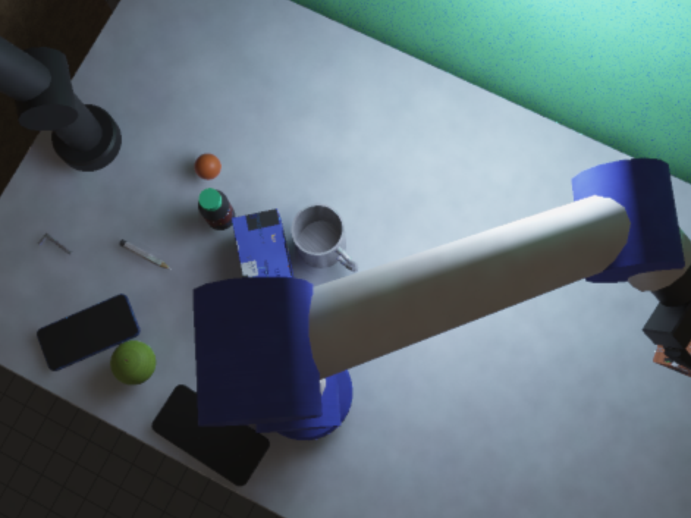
Question: What is the depth value of the spot at (605,297)?
Answer: 1.187 m

Question: The bottle near (216,209) or the spot at (606,210): which one is nearer the camera?
Answer: the spot at (606,210)

Question: What distance separates the bottle near (216,209) from the phone near (210,443)?
Answer: 0.329 m

Question: Roughly how much farther back than the spot at (278,317) is the spot at (405,358)?
Answer: 0.525 m

